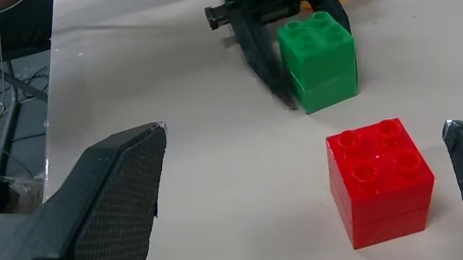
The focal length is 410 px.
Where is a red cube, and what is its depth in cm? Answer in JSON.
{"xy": [381, 179], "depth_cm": 13.6}
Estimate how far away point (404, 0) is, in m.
0.278
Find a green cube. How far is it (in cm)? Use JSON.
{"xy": [318, 48], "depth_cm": 19.4}
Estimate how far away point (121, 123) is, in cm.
23.5
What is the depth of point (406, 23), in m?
0.257
